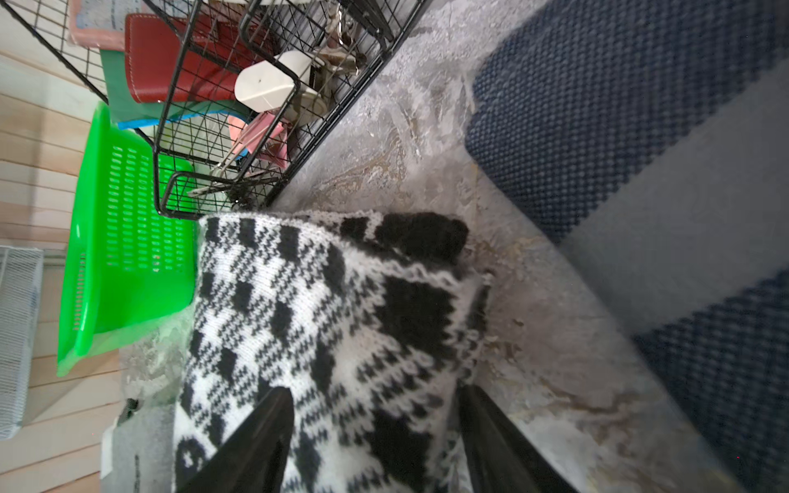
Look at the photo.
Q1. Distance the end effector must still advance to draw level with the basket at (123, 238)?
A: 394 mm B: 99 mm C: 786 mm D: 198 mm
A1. D

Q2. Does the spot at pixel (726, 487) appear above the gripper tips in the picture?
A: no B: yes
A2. A

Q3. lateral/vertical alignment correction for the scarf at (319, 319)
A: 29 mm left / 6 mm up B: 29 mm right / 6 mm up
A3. A

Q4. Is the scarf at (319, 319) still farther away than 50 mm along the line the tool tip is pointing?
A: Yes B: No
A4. B

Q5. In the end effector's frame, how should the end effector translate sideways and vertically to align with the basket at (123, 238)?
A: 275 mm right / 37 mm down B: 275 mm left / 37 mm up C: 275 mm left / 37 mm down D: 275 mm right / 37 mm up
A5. C

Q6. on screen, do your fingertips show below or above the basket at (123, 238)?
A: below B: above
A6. A

